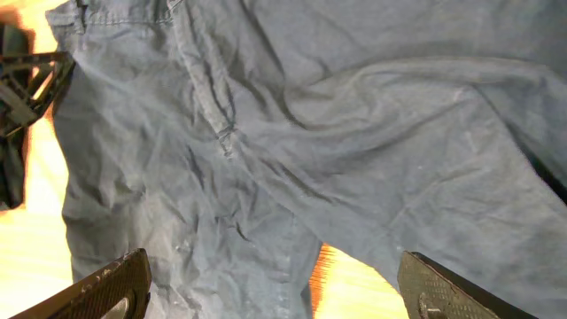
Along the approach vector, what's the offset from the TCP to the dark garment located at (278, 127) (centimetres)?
17.6
